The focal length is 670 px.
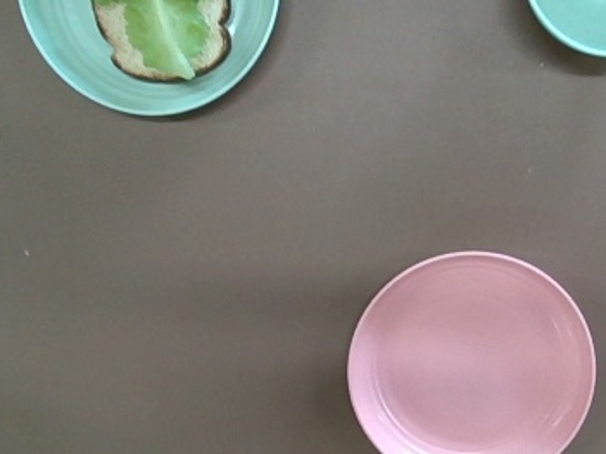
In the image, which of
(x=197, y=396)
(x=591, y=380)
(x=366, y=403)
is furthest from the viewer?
(x=197, y=396)

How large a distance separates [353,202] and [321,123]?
0.223 ft

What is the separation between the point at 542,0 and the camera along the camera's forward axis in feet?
1.593

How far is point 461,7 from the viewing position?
0.515m

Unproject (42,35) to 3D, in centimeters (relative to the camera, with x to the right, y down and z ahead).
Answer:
(-19.8, -14.7, 55.2)

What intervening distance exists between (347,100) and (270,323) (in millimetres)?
194

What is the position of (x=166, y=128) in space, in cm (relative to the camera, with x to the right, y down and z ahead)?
(-10.8, -7.9, 56.3)

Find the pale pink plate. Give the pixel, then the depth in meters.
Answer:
(472, 370), 0.540 meters

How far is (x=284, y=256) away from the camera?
0.558 m

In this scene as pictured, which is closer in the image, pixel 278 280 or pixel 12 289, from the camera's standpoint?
pixel 278 280

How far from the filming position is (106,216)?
57.9 cm

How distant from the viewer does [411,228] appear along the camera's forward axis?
539mm

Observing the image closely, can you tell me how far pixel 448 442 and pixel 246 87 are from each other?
33.7 cm

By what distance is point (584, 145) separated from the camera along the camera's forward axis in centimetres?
51.0

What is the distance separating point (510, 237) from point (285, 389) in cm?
22.7

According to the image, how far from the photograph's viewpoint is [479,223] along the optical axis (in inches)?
20.85

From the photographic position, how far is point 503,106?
1.698 feet

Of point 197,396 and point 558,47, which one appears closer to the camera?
point 558,47
